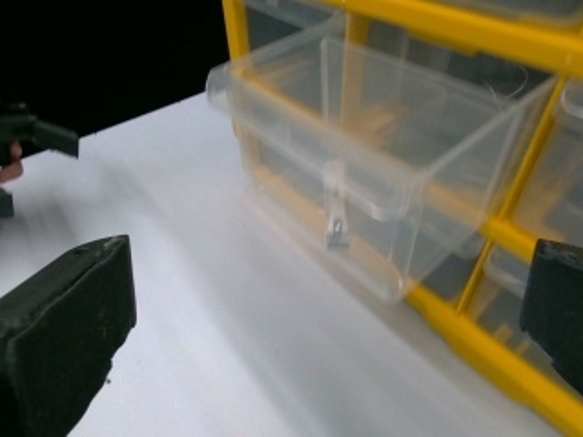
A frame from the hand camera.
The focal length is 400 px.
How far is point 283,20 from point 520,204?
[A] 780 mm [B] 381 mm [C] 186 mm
[C]
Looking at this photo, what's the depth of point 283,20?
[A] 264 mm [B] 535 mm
[A]
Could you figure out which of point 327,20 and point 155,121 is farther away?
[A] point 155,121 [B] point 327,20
[A]
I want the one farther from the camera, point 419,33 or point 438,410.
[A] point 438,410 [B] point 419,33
[A]
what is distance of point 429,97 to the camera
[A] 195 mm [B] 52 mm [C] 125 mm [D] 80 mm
[A]
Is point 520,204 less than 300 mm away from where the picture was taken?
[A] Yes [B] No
[A]
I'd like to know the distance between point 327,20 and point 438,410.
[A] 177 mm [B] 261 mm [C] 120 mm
[B]
